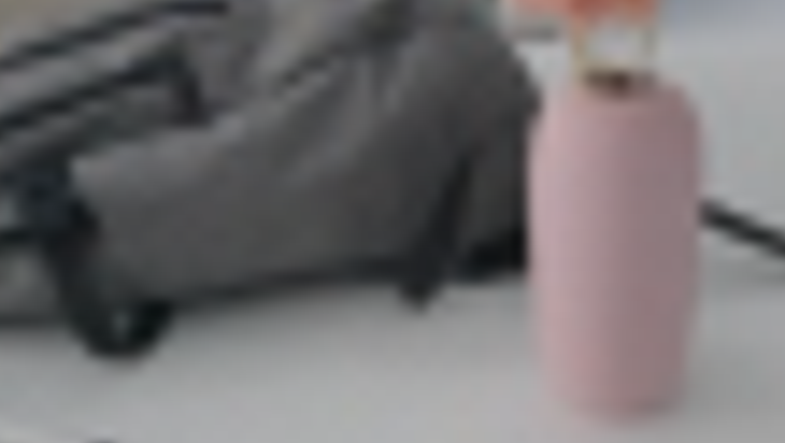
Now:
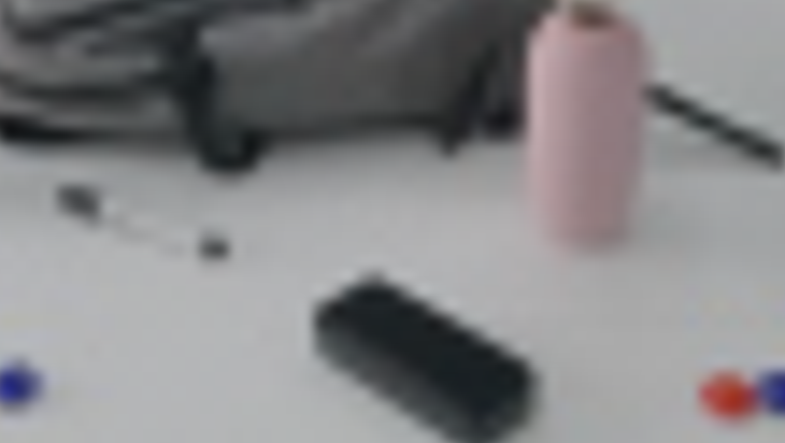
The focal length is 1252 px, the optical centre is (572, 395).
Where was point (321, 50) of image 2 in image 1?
[234, 177]
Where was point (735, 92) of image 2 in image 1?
[771, 198]
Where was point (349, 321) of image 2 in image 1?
out of view
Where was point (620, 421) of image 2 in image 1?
out of view
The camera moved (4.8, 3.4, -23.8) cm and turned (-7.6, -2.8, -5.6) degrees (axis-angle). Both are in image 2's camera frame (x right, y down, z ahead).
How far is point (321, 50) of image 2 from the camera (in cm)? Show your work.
Match in image 1: (234, 177)
Lens distortion: too large to triangulate
Estimated depth ≈ 83.7 cm
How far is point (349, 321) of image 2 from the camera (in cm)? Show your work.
Match in image 1: out of view, so can't triangulate
Estimated depth ≈ 69.0 cm
